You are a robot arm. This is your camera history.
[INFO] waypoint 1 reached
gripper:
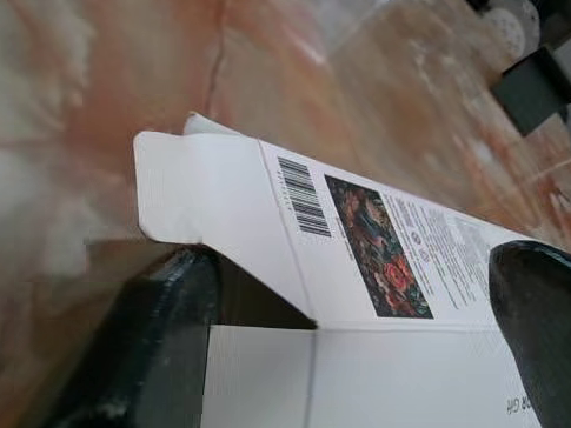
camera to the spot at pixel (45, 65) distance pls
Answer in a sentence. The spot at pixel (45, 65) has a depth from the camera of 143 millimetres.
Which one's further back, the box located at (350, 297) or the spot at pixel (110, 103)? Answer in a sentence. Between the box located at (350, 297) and the spot at pixel (110, 103), the more distant from the lens is the spot at pixel (110, 103).
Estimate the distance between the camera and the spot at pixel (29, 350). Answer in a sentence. Seen from the camera, the spot at pixel (29, 350) lies at a depth of 103 millimetres.
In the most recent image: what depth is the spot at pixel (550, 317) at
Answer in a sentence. The spot at pixel (550, 317) lies at roughly 78 millimetres from the camera.
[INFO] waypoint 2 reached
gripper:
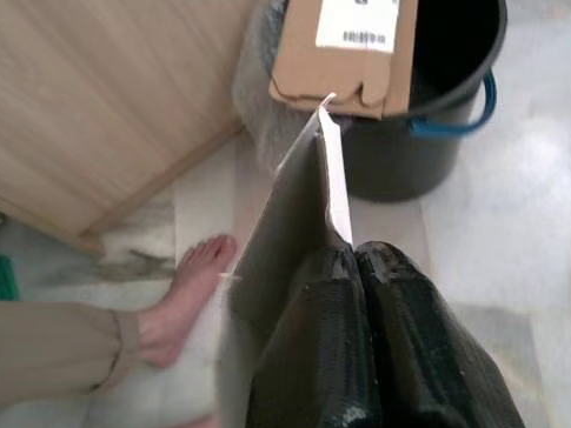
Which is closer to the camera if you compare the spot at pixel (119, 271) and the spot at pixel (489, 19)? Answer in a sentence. Comparing the spot at pixel (119, 271) and the spot at pixel (489, 19), the smaller distance from the camera belongs to the spot at pixel (489, 19).
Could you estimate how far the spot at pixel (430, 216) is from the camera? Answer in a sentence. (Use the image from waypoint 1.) Along the camera's viewing axis, the spot at pixel (430, 216) is 207 millimetres out.
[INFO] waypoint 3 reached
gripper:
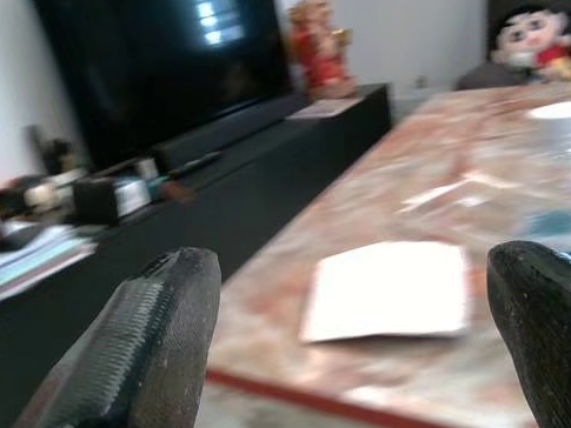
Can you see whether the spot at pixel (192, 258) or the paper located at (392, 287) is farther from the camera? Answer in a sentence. Depth comparison of the spot at pixel (192, 258) and the paper located at (392, 287): the farther is the paper located at (392, 287).
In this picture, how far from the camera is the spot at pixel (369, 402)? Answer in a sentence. The spot at pixel (369, 402) has a depth from the camera of 274 millimetres.
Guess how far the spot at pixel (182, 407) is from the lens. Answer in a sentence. The picture puts the spot at pixel (182, 407) at a depth of 76 millimetres.
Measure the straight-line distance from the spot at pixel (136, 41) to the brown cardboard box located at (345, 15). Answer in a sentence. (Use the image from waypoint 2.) A string stretched from the spot at pixel (136, 41) to the brown cardboard box located at (345, 15) would measure 269 millimetres.
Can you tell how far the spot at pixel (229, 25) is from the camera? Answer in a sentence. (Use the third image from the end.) The spot at pixel (229, 25) lies at roughly 221 millimetres from the camera.
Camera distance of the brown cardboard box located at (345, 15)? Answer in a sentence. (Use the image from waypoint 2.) The estimated depth of the brown cardboard box located at (345, 15) from the camera is 602 millimetres.
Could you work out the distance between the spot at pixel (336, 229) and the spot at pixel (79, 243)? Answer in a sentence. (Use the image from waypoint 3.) The 3D distance between the spot at pixel (336, 229) and the spot at pixel (79, 243) comes to 677 millimetres.
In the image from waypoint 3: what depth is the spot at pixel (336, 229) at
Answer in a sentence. Measured from the camera, the spot at pixel (336, 229) is 497 millimetres away.
